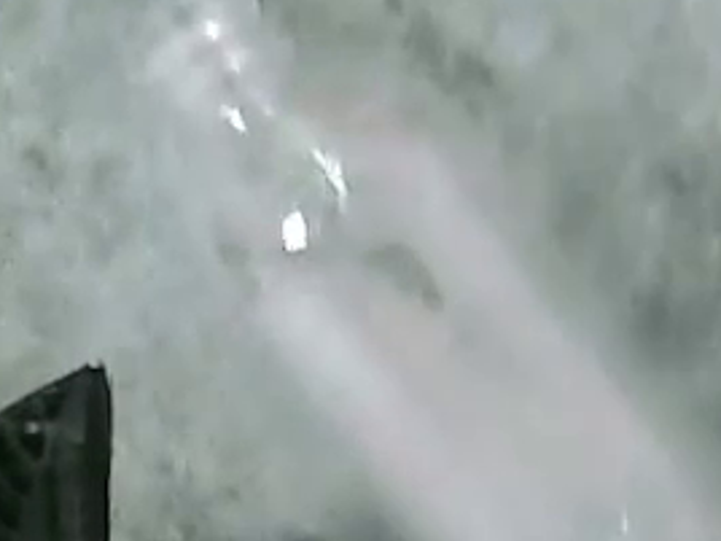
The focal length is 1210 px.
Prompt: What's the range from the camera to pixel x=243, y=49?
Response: 180 mm

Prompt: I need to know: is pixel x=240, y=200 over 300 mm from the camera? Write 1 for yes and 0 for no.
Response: 0

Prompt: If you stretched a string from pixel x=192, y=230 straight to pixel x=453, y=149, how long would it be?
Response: 43 mm

